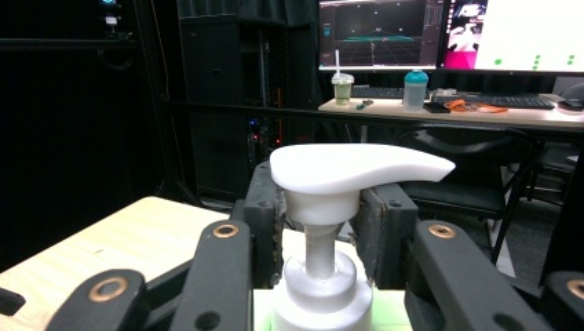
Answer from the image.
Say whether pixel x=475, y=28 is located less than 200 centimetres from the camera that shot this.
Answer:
yep
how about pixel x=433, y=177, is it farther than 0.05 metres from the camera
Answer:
yep
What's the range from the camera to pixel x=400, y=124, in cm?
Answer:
107.9 centimetres
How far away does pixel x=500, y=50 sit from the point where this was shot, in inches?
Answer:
50.7 inches
